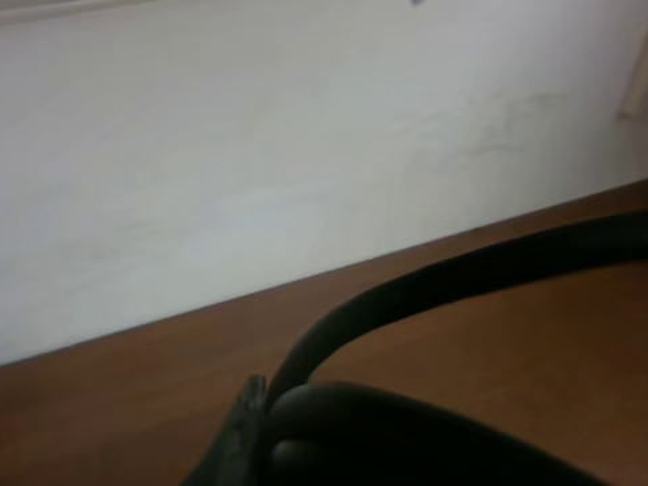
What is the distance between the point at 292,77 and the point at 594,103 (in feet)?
1.441

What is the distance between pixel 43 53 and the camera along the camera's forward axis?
13.99 inches

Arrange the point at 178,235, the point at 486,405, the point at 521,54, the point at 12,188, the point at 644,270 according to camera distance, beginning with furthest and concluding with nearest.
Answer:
the point at 644,270 > the point at 521,54 > the point at 178,235 > the point at 486,405 > the point at 12,188

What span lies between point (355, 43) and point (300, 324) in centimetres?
32.6

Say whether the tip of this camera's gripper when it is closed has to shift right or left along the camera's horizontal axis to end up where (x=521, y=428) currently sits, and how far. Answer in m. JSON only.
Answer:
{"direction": "right", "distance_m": 0.197}

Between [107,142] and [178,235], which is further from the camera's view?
[178,235]

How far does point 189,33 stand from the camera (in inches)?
15.38

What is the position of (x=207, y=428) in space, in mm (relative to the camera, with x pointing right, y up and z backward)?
(-120, -190, -438)

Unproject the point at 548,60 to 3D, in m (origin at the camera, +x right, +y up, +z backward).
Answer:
(0.274, 0.224, -0.558)

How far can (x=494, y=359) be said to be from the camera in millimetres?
497

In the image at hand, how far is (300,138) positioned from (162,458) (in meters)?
0.361

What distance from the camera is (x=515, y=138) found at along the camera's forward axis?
61.0cm

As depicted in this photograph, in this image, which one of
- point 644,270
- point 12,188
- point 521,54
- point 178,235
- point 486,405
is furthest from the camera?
point 644,270

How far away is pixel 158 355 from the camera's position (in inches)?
20.16

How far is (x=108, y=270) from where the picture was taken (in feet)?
1.613

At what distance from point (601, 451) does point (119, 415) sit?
47.0 centimetres

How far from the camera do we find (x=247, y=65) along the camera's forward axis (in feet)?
1.395

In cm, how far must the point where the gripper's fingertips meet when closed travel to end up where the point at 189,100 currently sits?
39.1

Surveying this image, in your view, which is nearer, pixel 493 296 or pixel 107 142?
pixel 107 142

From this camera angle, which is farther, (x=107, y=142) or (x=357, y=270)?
(x=357, y=270)

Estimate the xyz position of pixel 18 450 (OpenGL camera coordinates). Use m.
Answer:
(-0.314, -0.213, -0.420)

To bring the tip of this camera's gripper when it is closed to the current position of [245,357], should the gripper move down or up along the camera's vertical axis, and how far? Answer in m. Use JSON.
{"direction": "down", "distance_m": 0.100}

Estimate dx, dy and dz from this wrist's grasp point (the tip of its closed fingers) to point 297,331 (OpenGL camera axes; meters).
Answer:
(-0.024, -0.074, -0.442)

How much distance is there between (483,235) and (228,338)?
400 mm

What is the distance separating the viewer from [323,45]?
44.3 cm

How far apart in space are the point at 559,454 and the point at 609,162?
489 mm

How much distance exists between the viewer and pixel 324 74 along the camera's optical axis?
0.461 metres
